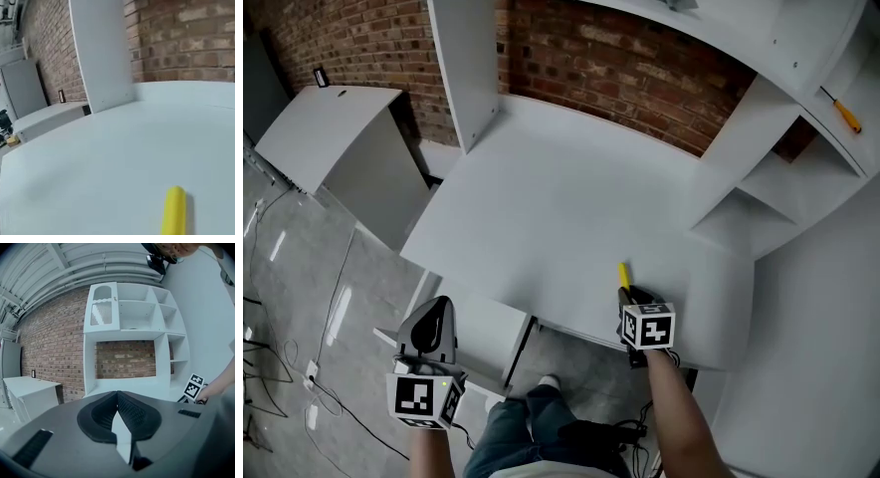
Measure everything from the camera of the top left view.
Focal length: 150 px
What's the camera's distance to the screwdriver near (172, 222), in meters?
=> That's 0.090 meters.
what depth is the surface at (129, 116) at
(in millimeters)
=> Roughly 484 millimeters from the viewpoint.
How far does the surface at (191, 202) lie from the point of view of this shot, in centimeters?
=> It's 12.1 centimeters away.
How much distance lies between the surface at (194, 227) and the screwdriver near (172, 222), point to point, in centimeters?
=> 2.9 centimeters
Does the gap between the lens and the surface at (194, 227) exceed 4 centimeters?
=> yes
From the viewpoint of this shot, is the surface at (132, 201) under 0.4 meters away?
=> yes
